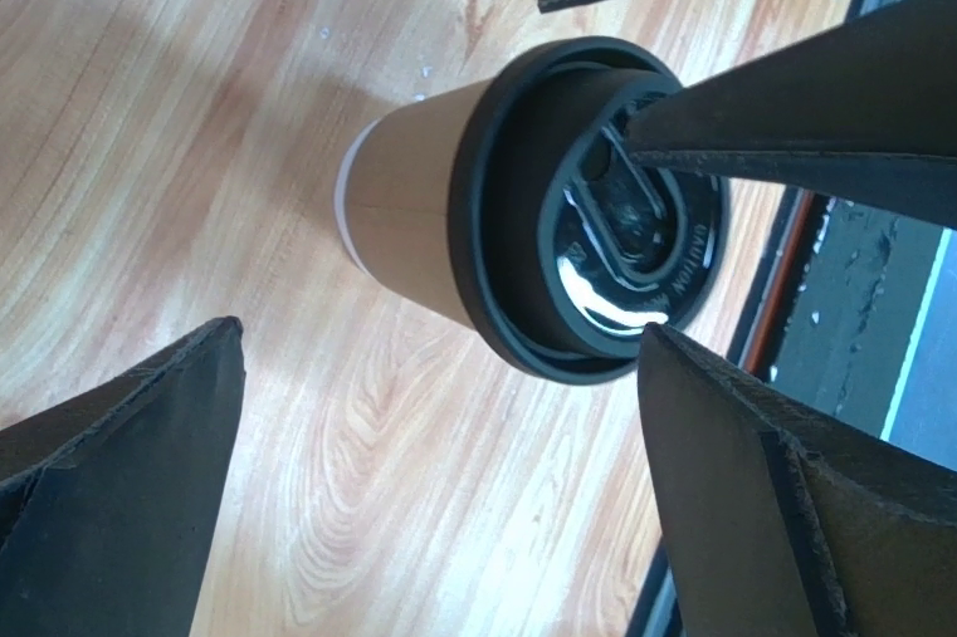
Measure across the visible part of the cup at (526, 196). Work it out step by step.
Real span ≈ 8.0 cm
Edges: (477, 83), (607, 380)
Apparent span = √((607 − 477)² + (380 − 83)²) = 324 px
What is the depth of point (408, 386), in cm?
29.0
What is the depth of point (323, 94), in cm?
26.4
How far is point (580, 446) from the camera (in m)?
0.34
